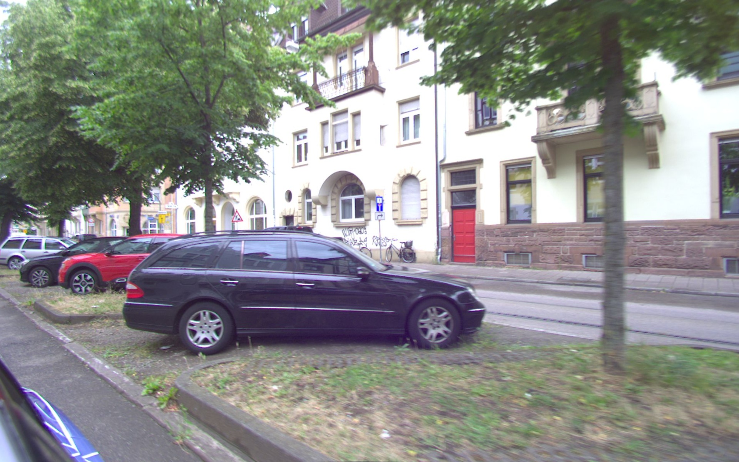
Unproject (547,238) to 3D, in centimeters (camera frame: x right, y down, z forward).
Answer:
(652, 32, 1365)

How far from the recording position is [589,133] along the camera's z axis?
12.2 metres

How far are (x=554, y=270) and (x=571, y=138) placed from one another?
434cm

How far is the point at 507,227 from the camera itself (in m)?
14.6

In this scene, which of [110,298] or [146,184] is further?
[146,184]

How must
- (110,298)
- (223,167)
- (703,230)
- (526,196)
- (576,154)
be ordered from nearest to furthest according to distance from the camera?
(223,167), (110,298), (703,230), (576,154), (526,196)

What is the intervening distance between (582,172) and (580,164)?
0.29m

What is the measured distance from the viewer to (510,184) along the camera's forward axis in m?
14.9

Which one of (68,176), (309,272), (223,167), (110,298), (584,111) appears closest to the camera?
(584,111)

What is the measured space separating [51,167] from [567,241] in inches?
659

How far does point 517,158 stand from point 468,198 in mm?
3748

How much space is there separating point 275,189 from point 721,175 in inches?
822

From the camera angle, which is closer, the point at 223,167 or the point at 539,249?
the point at 223,167

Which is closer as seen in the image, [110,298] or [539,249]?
[110,298]

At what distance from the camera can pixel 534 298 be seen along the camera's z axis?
28.2 feet

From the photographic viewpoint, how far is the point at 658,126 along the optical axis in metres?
10.9

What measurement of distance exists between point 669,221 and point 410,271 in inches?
421

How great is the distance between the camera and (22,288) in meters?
11.2

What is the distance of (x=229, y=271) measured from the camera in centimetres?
474

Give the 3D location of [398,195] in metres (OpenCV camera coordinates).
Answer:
(1.65, -1.59, 18.13)

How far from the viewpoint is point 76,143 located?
10793 millimetres

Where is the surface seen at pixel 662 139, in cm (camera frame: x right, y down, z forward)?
(896, -262, 1153)

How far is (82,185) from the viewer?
1511 centimetres
